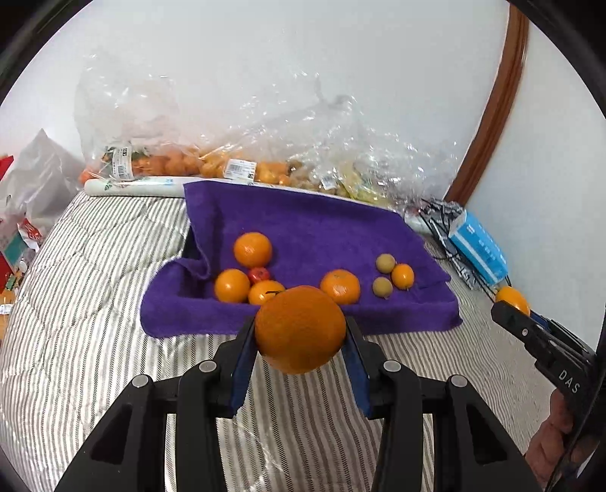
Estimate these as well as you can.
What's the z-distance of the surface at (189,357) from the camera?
17.3 cm
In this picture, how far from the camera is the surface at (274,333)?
9.4 cm
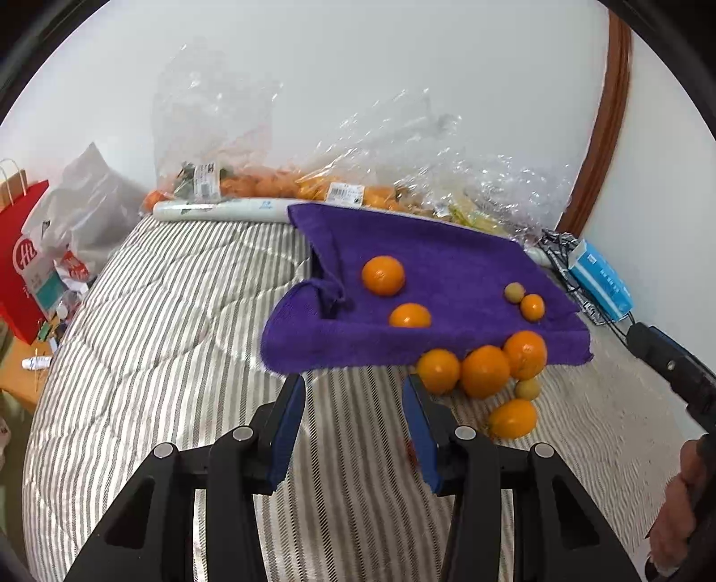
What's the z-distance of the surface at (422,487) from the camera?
14.8 cm
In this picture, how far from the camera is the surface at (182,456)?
6.6 cm
